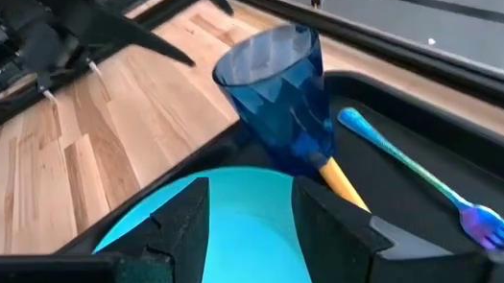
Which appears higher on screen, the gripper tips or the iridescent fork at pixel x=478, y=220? the gripper tips
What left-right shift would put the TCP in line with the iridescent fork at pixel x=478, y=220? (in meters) 0.170 meters right
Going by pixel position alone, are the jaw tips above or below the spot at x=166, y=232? above
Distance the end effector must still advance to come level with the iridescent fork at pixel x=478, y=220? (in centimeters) approximately 9.0 centimeters
